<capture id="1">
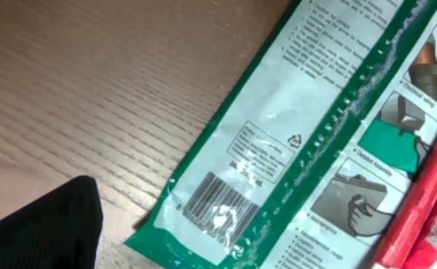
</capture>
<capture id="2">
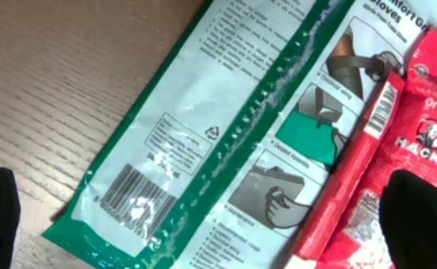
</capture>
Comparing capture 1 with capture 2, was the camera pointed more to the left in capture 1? yes
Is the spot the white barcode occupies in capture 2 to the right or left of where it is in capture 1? left
